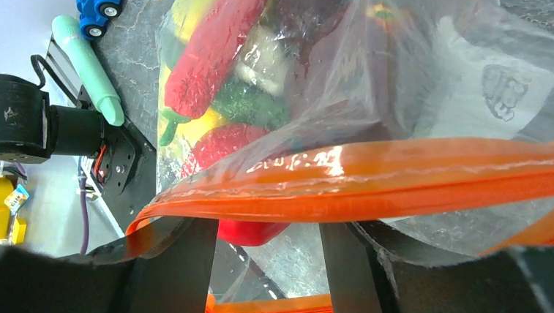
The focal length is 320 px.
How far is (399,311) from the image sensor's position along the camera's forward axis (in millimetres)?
61

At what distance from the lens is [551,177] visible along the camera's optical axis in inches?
3.31

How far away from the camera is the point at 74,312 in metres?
0.046

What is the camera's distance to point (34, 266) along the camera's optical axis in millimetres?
38

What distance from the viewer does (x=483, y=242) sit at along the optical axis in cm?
17.0

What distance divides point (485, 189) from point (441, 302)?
48mm

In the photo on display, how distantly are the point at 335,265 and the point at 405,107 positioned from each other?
108 mm

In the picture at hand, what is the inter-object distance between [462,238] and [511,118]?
6.8cm

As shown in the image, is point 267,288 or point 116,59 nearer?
point 267,288

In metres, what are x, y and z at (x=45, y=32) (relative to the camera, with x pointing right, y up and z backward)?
(-0.433, 0.232, -0.576)

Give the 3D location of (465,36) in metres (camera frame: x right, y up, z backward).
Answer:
(0.105, 0.067, -0.176)

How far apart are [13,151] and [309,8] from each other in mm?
332

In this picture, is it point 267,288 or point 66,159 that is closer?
point 267,288

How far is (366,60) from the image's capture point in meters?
0.169

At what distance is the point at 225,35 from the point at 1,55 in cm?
58.3

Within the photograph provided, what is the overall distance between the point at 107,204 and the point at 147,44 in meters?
0.214

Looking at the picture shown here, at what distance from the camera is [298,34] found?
198 mm

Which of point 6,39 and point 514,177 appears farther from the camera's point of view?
point 6,39

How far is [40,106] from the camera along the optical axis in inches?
13.58

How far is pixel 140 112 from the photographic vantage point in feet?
1.264

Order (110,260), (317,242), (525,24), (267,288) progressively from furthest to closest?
(267,288) → (317,242) → (525,24) → (110,260)

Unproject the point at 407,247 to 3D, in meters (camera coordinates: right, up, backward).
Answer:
(0.031, -0.022, -0.075)

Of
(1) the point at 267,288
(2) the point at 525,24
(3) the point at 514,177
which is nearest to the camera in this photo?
(3) the point at 514,177
